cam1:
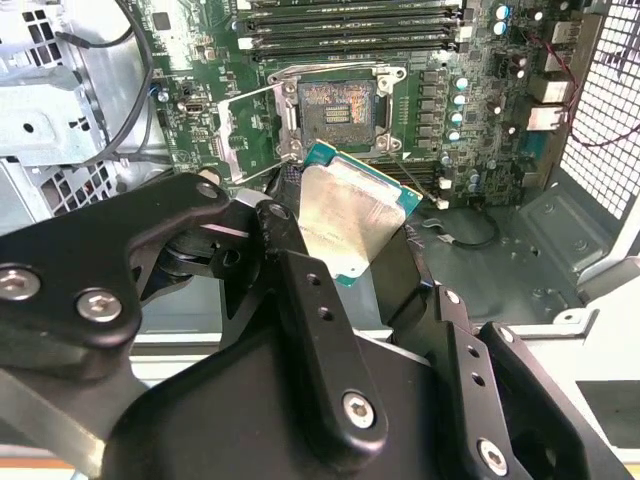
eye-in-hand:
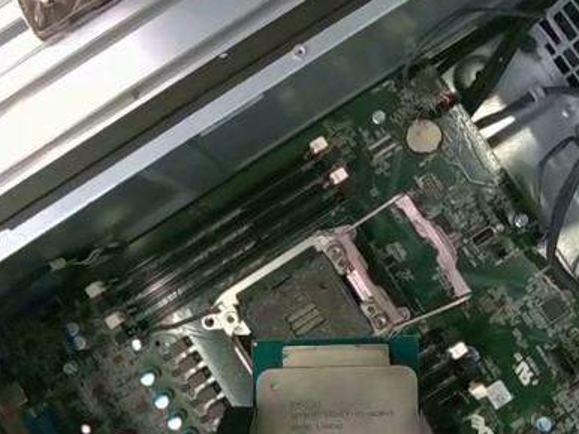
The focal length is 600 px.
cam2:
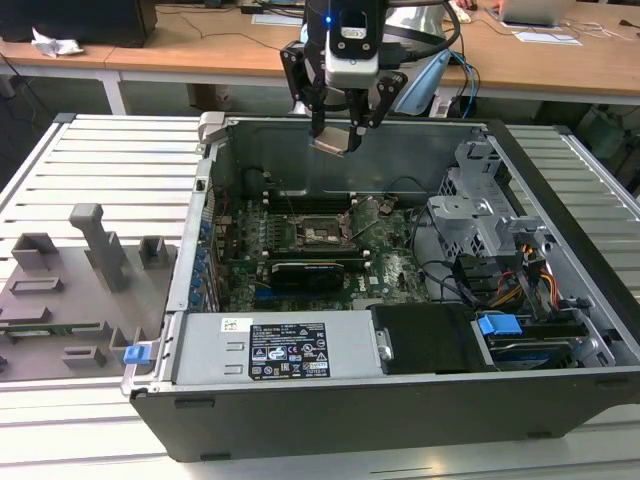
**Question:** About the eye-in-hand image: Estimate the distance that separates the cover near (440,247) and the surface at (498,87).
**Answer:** Measured in 3D, the distance from the cover near (440,247) to the surface at (498,87) is 5.2 inches.

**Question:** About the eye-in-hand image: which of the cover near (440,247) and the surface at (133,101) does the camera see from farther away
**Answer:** Of the cover near (440,247) and the surface at (133,101), the more remote from the camera is the surface at (133,101).

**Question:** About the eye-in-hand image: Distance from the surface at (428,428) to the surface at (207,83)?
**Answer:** Measured in 3D, the distance from the surface at (207,83) to the surface at (428,428) is 5.0 inches.

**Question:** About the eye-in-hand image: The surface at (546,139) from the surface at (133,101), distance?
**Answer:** The distance of the surface at (546,139) from the surface at (133,101) is about 9.9 inches.

